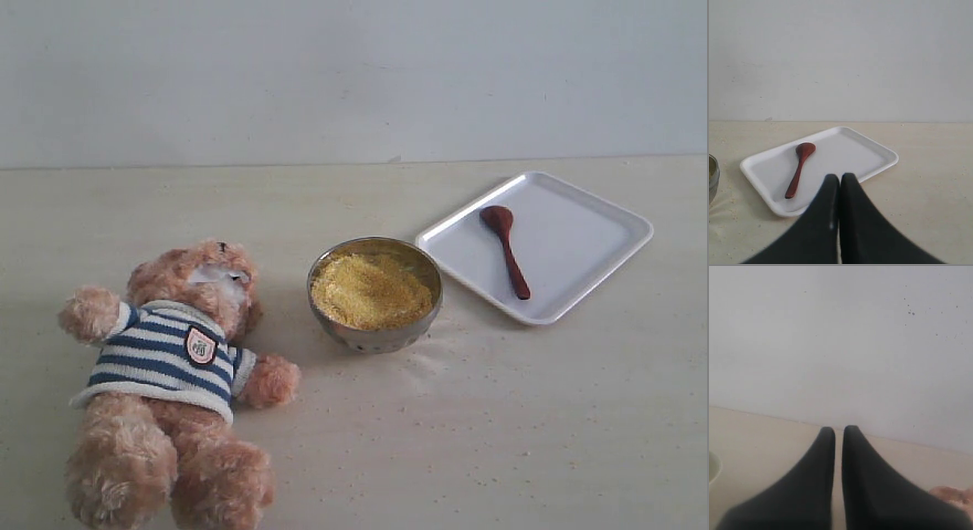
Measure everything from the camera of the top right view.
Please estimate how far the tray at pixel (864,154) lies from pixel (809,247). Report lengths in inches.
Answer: 19.4in
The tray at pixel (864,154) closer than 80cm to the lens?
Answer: Yes
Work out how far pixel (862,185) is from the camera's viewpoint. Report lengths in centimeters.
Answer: 47.1cm
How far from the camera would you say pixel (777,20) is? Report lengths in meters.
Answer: 0.595m
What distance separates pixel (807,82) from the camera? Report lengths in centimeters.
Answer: 66.1cm
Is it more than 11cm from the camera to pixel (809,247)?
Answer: No
